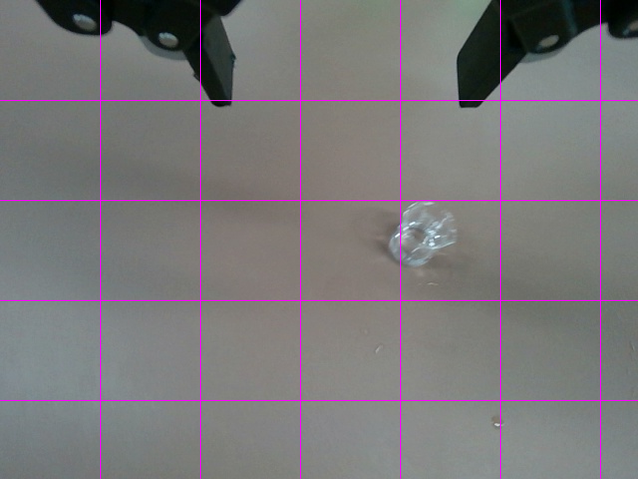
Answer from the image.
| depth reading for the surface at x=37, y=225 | 38.6 cm |
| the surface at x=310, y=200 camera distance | 42.1 cm |
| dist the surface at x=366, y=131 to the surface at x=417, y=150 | 6.5 cm |
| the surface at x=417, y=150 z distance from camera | 45.8 cm |
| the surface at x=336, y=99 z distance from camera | 48.0 cm |
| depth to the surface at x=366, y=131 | 46.4 cm |
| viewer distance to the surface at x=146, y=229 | 39.3 cm |
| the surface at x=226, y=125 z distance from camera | 45.2 cm |
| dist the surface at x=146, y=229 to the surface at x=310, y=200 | 17.3 cm |
